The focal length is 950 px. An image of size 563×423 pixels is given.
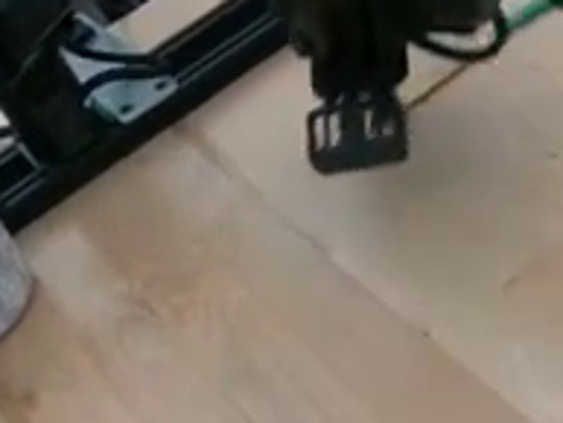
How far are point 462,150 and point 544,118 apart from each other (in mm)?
52

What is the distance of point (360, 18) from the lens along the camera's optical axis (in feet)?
1.66

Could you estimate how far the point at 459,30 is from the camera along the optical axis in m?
0.47

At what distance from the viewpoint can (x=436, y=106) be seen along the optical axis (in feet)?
2.00

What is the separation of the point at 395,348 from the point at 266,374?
0.07 metres

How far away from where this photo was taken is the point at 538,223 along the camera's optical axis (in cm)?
50.5

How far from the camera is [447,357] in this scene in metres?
0.46

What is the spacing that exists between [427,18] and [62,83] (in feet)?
0.96

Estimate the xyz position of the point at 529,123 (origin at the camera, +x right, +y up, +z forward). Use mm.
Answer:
(150, 52, 566)

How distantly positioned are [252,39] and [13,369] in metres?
0.30

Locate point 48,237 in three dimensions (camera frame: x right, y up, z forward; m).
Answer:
(-0.158, -0.020, 0.661)

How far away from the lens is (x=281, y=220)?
0.58 m

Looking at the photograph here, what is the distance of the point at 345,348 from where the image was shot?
0.49m

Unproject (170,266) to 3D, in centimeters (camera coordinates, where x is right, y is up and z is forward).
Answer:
(-6.7, -3.5, 59.1)

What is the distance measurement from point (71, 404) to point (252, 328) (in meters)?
0.11

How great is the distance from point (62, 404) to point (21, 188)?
0.652ft

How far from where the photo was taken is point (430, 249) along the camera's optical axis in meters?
0.52

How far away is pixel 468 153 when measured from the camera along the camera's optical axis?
56.6cm
